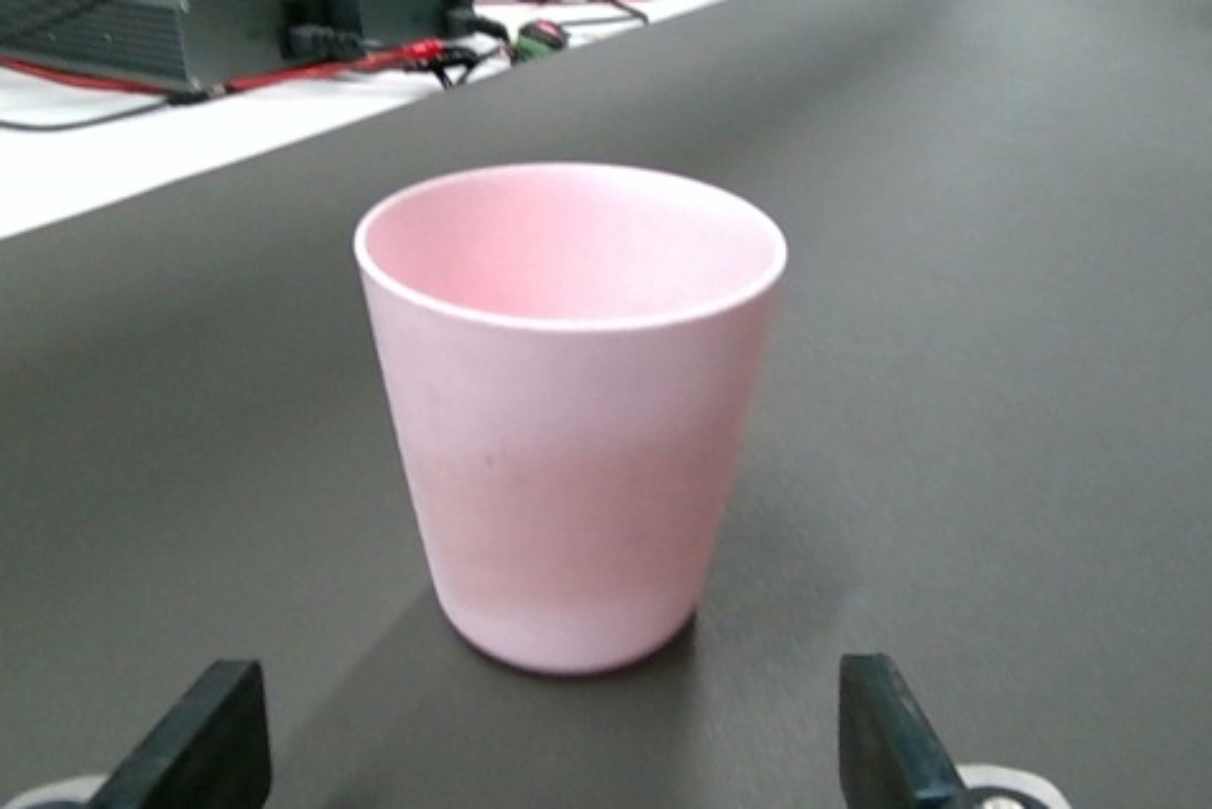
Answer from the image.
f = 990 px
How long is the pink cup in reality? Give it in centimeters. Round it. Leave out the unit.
10
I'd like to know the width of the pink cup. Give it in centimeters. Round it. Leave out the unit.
7
